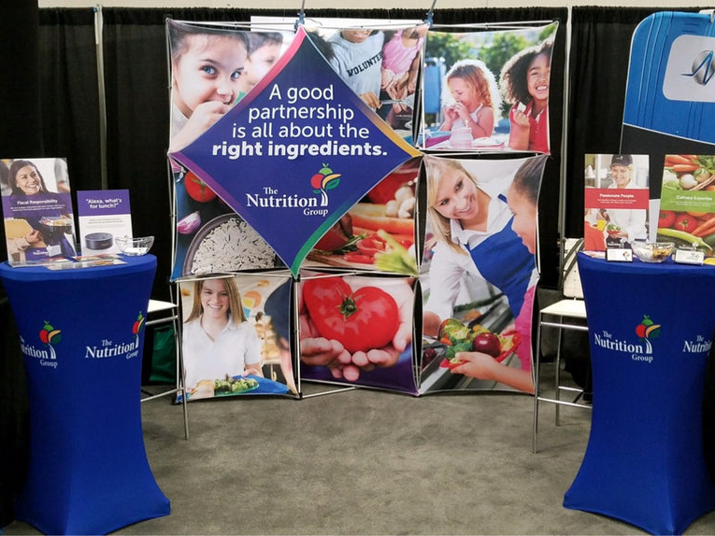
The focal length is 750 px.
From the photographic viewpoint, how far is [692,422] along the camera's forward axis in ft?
8.74

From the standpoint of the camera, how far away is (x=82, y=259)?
2654 mm

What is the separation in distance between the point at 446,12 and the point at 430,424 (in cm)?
255

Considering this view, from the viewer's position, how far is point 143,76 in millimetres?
4474

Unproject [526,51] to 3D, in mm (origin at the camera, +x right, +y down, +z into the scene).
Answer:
(893, -1142, 3939)

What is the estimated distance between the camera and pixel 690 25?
10.8ft

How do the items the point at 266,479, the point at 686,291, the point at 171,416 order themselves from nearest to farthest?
the point at 686,291 < the point at 266,479 < the point at 171,416

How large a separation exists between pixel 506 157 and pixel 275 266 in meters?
1.50

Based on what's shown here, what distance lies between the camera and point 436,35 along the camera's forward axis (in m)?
3.99

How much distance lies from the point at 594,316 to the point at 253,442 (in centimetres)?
174

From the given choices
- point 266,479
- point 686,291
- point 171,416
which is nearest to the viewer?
point 686,291

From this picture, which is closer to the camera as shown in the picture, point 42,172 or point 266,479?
point 42,172

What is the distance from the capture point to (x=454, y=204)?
13.4ft

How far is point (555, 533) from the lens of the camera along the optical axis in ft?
8.79

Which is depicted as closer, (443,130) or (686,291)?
(686,291)

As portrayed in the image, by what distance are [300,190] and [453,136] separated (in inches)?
34.5

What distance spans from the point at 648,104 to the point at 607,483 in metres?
1.72

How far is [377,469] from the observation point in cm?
325

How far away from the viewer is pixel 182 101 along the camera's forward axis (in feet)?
12.7

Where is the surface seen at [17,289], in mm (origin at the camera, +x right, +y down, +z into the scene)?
(-1127, 73, 2469)

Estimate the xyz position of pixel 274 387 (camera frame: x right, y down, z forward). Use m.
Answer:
(-0.47, 0.67, 4.17)

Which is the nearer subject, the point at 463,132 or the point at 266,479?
the point at 266,479

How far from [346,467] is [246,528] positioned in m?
0.65
